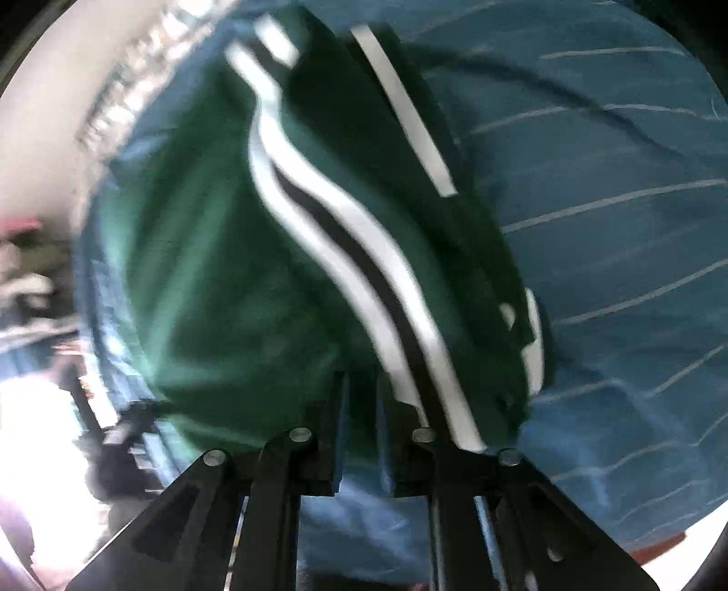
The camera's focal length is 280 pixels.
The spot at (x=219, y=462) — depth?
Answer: 6.3cm
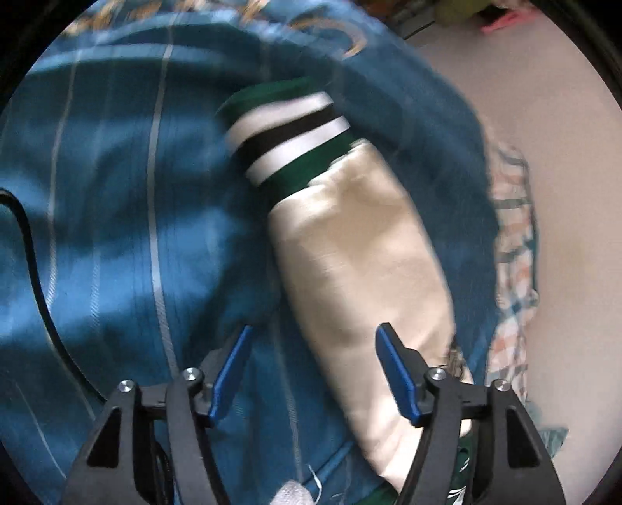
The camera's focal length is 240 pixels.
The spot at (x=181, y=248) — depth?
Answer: 10.3cm
